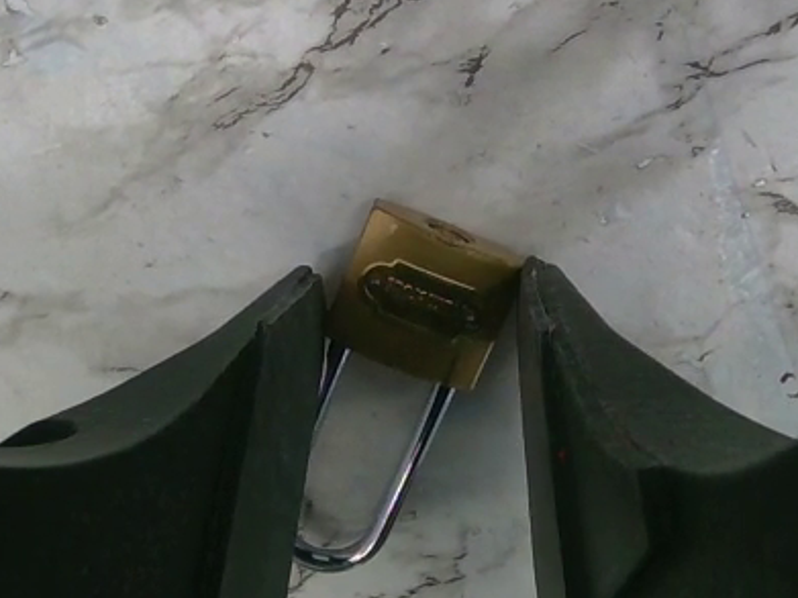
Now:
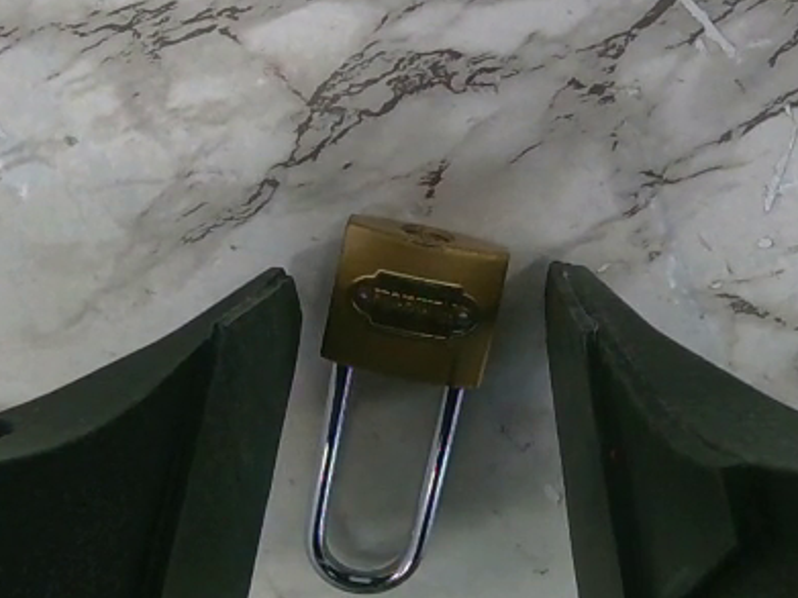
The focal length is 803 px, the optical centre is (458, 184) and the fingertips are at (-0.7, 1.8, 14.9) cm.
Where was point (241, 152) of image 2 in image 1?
[276, 34]
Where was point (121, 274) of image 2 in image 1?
[150, 161]
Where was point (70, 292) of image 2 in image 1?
[97, 180]
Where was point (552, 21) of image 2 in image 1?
out of view
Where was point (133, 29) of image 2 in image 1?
out of view
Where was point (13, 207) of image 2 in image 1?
[39, 88]
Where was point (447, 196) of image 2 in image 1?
[487, 85]
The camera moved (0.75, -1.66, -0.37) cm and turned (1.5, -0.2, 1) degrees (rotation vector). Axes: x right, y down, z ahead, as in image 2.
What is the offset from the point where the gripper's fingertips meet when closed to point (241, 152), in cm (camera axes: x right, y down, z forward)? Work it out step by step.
In image 1: (276, 34)
Lens distortion: small
Without the rotation = (276, 34) rotated by (-1.5, 0.2, -1) degrees = (277, 59)
Disparity in y = 59 - 152 = -93 px
Pixels from centre = 59 - 184 = -125 px
Depth = (focal length × move down - pixels from centre × move ahead) / disparity = (803 × (-1.66) - (-125) × (-0.37)) / (-93) = (-1332.98 - 46.25) / (-93) = -1379.23 / (-93) = 14.8 cm
Right of the camera = (x - centre x) × depth / focal length = (241 - 458) × 14.8 / 803 = -4.0 cm
Down from the camera = (y - centre y) × depth / focal length = (152 - 184) × 14.8 / 803 = -0.6 cm
From the fingertips = (right, down, depth) - fingertips = (-4.0, -0.6, 14.8) - (-0.7, 1.8, 14.9) = (-3.3, -2.4, -0.1) cm
Between the fingers? no
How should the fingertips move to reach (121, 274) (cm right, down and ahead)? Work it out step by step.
In image 1: (150, 161)
Lens distortion: small
Without the rotation = (150, 161) rotated by (-1.5, 0.2, -1) degrees = (153, 187)
Disparity in y = 187 - 274 = -87 px
Pixels from centre = 187 - 184 = 3 px
Depth = (focal length × move down - pixels from centre × move ahead) / disparity = (803 × (-1.66) - 3 × (-0.37)) / (-87) = (-1332.98 - (-1.11)) / (-87) = -1331.87 / (-87) = 15.3 cm
Right of the camera = (x - centre x) × depth / focal length = (121 - 458) × 15.3 / 803 = -6.4 cm
Down from the camera = (y - centre y) × depth / focal length = (274 - 184) × 15.3 / 803 = 1.7 cm
From the fingertips = (right, down, depth) - fingertips = (-6.4, 1.7, 15.3) - (-0.7, 1.8, 14.9) = (-5.7, -0.1, 0.4) cm
Between the fingers? no
